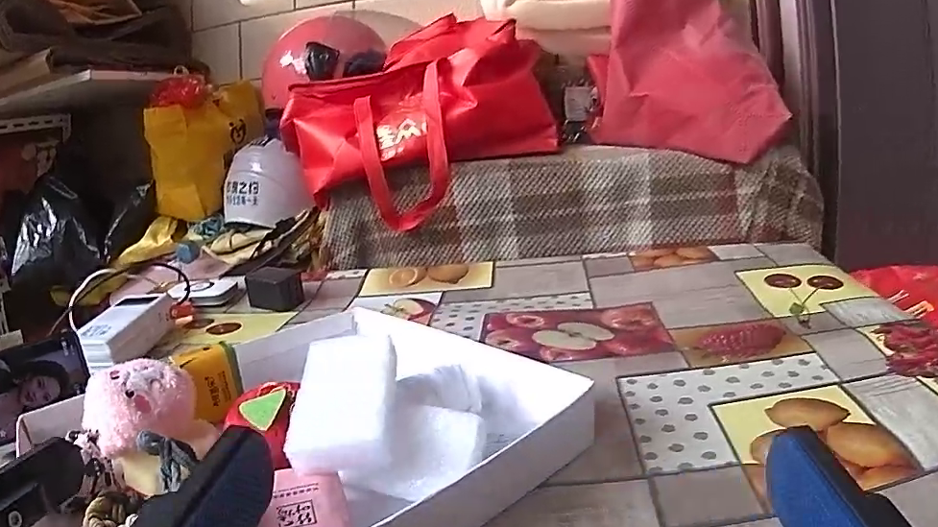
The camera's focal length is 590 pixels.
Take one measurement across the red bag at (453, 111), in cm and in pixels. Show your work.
Actual size ≈ 37.2 cm
Opposite edges: (307, 178), (533, 75)
Size in the image = sqrt((533 - 307)^2 + (178 - 75)^2) = 248 px
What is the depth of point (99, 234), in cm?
92.8
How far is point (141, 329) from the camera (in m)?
0.51
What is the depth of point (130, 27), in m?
0.94
